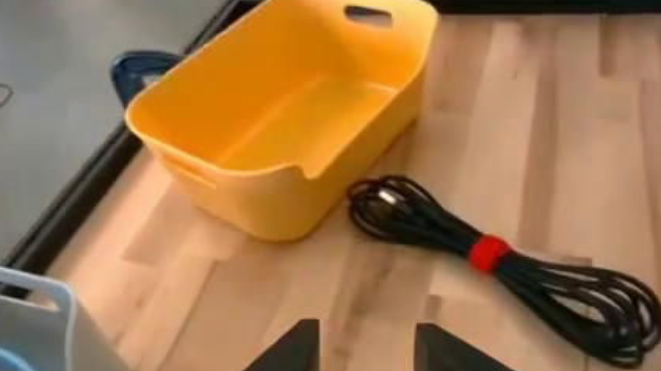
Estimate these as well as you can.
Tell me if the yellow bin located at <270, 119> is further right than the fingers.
No
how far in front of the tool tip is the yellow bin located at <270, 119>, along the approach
Close to 344 mm.
